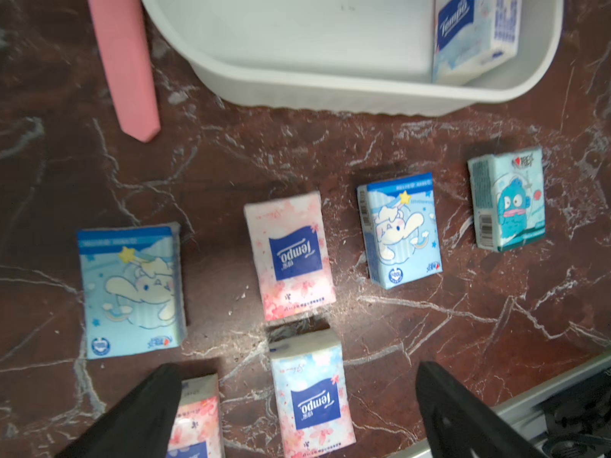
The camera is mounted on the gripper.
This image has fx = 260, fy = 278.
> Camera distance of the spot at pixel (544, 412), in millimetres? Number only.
269
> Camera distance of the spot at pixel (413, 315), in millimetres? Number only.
230
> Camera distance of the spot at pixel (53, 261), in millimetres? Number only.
164
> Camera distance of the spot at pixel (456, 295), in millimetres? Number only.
239
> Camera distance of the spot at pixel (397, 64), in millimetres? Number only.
208
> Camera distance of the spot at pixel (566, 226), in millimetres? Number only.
265
